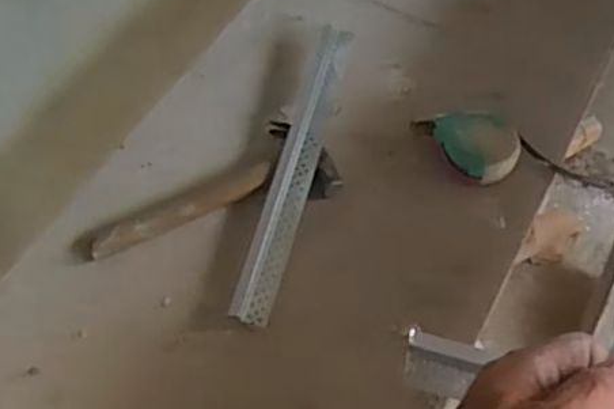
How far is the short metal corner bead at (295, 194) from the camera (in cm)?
79.5
